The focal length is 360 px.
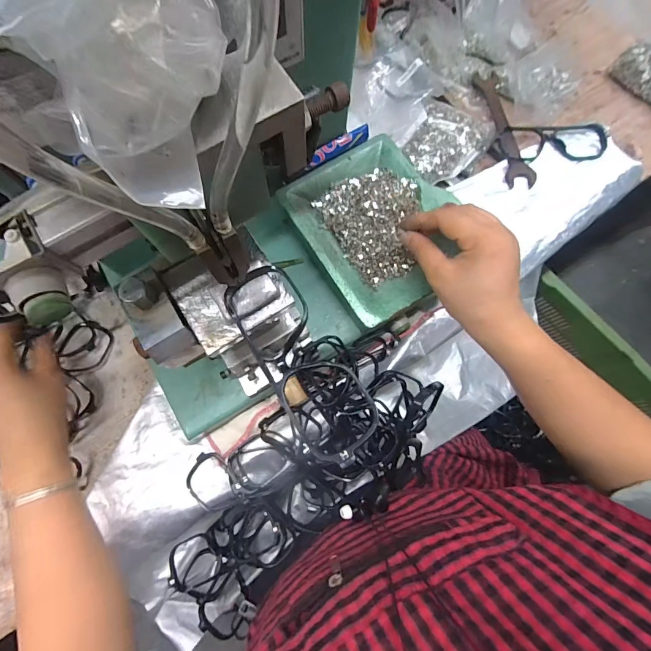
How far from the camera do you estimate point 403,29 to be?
0.573m

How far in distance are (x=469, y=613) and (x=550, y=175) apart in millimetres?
583

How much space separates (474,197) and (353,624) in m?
0.496

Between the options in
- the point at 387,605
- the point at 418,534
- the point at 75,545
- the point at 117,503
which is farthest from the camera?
the point at 117,503

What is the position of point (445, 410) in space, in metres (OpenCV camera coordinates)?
(0.190, 0.135, 0.590)

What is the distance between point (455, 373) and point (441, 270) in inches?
15.73

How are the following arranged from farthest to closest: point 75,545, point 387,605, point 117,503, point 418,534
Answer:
1. point 117,503
2. point 75,545
3. point 418,534
4. point 387,605

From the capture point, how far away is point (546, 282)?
4.360 feet

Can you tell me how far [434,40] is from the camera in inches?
22.48

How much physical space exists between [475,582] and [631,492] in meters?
0.163

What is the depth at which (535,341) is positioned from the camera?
336 mm

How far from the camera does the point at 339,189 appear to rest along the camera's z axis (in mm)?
435

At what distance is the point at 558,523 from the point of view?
9.89 inches

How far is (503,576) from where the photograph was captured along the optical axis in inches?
9.06

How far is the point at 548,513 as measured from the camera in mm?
261

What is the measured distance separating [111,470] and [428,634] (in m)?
0.357

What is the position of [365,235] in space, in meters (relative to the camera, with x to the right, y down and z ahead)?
(0.044, -0.104, 0.417)

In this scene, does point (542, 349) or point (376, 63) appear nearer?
point (542, 349)

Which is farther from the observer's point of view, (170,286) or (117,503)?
(117,503)

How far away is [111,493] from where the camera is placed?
39.4 cm

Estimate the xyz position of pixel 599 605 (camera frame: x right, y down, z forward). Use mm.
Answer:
(145, 148, 203)

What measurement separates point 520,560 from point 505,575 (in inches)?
0.62

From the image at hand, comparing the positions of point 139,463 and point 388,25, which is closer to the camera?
point 139,463
